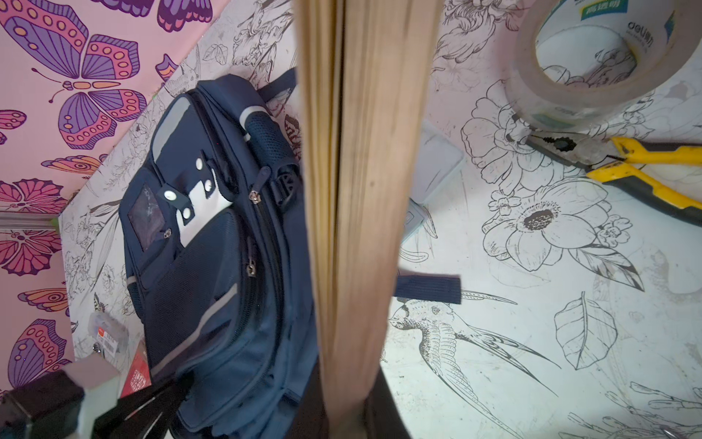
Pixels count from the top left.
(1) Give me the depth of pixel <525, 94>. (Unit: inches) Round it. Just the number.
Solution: 8
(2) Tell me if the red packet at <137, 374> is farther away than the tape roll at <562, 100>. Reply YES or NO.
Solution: YES.
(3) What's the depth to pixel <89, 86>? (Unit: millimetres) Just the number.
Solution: 476
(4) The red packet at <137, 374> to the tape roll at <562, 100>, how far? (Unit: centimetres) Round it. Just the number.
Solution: 71
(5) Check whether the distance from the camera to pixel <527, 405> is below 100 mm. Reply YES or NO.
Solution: NO.
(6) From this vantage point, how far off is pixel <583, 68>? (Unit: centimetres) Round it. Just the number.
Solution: 21
